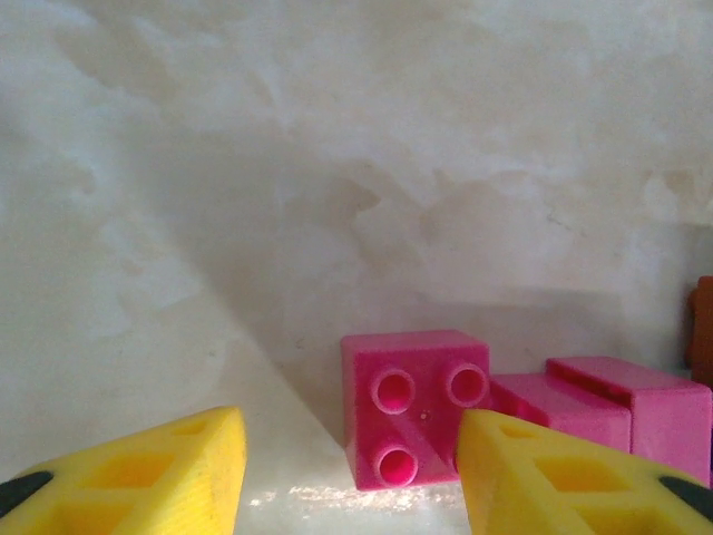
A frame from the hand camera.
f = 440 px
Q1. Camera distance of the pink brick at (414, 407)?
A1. 9.4 cm.

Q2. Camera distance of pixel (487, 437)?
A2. 7.8 cm.

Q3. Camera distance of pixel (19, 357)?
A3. 10.3 cm.

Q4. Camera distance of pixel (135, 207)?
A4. 10.6 cm.

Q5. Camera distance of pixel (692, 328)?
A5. 12.8 cm.

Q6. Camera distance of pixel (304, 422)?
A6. 11.3 cm.

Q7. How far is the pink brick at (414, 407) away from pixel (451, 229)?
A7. 4.8 cm.

